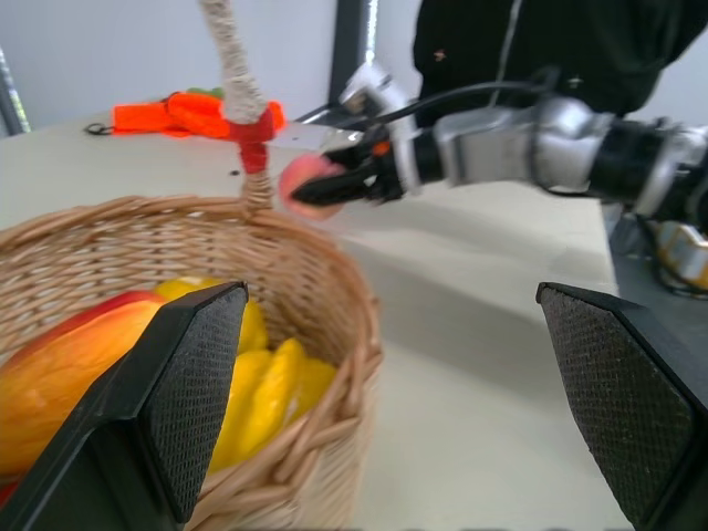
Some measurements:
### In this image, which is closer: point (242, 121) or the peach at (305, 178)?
point (242, 121)

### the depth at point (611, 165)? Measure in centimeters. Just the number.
30.1

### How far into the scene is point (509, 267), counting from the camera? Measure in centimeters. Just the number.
40.1

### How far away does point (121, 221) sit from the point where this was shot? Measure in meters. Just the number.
0.244

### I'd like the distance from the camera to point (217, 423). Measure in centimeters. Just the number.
8.2

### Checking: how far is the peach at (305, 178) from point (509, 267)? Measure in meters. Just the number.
0.201

